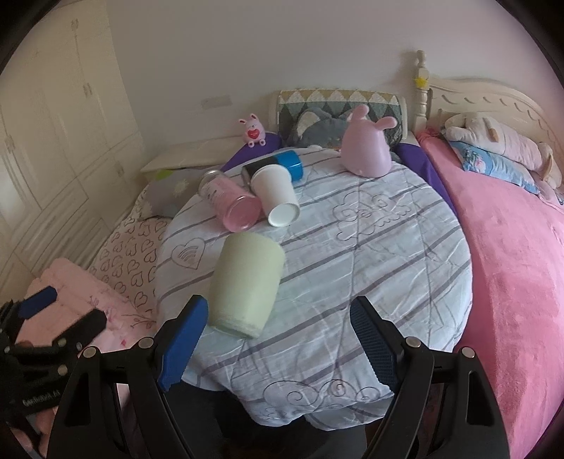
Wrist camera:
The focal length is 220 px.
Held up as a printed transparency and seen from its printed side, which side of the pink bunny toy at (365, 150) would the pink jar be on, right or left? left
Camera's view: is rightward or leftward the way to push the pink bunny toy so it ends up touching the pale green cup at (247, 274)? leftward
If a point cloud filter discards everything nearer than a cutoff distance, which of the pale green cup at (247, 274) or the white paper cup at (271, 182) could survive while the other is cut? the white paper cup
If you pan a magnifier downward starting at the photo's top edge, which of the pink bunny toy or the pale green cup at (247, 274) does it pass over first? the pink bunny toy
